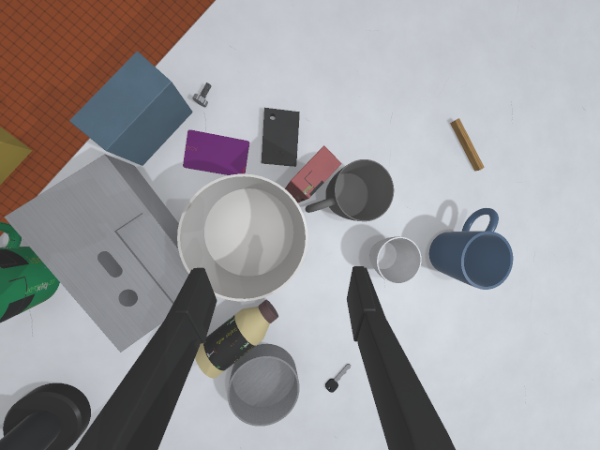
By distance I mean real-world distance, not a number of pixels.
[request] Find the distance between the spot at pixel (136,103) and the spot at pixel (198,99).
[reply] 8.5 cm
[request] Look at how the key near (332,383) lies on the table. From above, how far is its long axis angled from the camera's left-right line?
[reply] 46 deg
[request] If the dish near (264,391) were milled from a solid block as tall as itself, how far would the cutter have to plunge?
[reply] 3.1 cm
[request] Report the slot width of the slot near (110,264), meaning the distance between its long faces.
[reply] 1.5 cm
